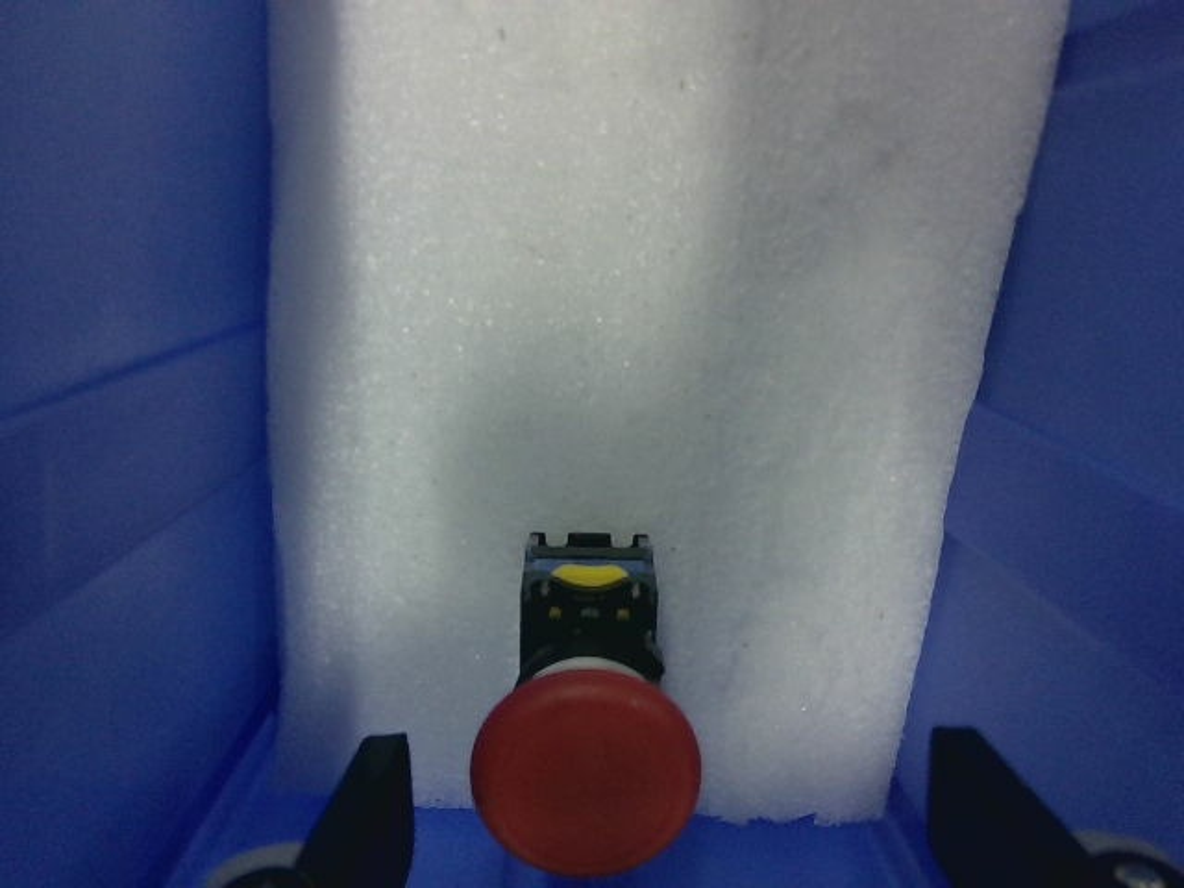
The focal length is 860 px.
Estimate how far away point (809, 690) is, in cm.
22.2
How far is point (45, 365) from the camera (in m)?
0.120
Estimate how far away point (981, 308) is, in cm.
19.8
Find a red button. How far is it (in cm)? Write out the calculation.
Pixel: (585, 757)
Opposite edges: (470, 773), (700, 773)
Size in the image = 700 - 470 = 230 px
Actual size ≈ 3.7 cm
Depth = focal length * actual size / size in the image = 860 * 3.7 / 230 = 13.8 cm
